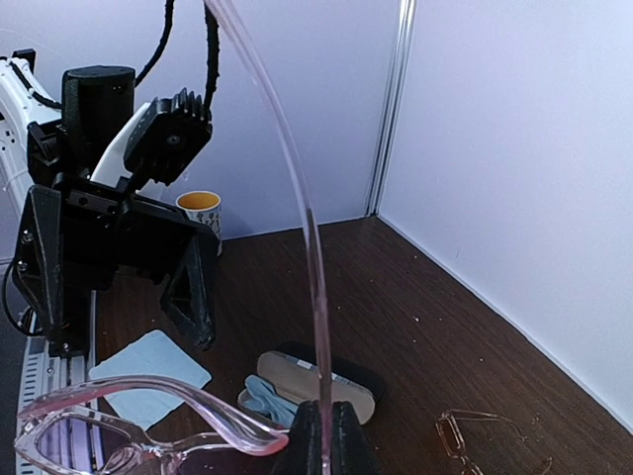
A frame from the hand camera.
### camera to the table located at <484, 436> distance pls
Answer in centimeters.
around 36.8 centimeters

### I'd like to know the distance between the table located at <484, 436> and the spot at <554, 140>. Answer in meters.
around 0.499 meters

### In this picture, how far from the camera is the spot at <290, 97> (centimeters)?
around 69.4 centimeters

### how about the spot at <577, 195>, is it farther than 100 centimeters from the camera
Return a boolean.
false

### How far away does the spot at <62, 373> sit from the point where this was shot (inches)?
around 14.0 inches

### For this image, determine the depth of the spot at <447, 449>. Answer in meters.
around 0.351 meters

